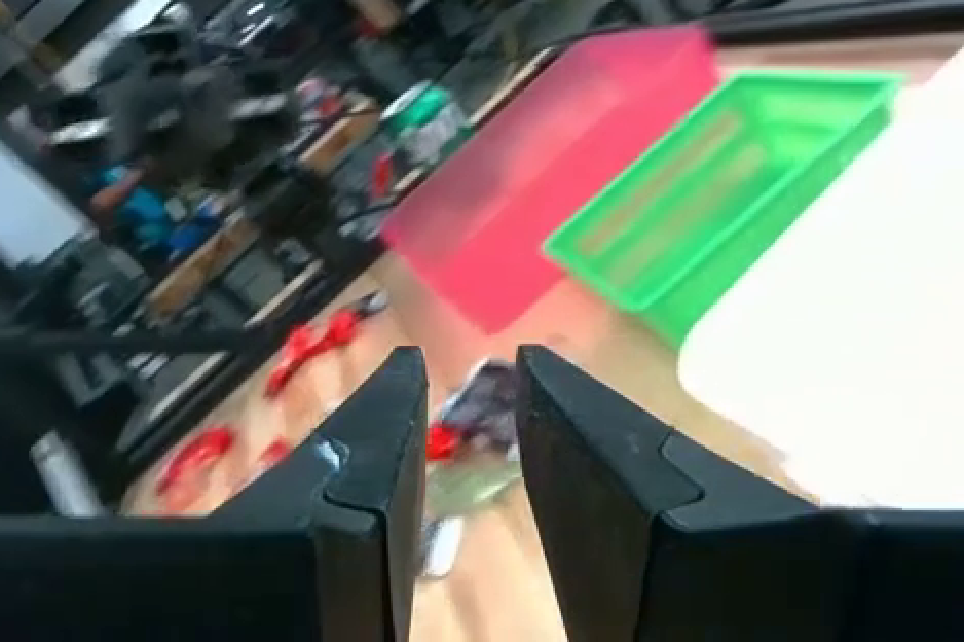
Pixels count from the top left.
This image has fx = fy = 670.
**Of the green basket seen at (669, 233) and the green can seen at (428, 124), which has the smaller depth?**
green basket

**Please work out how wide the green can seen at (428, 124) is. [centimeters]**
6.9

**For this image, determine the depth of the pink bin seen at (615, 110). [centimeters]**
43.7

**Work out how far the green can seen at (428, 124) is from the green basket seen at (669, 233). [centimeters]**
29.3

